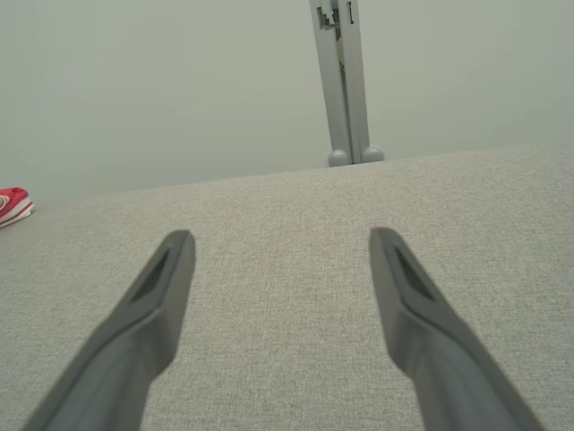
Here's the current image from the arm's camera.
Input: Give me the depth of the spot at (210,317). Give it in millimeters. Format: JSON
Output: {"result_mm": 327}
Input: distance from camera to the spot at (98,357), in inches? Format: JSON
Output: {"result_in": 2.8}
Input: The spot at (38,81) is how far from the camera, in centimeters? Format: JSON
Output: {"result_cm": 88.3}
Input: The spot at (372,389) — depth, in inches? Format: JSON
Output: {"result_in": 10.2}
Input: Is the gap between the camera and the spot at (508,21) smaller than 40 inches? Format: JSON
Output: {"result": true}
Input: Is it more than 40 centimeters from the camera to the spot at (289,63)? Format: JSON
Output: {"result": true}
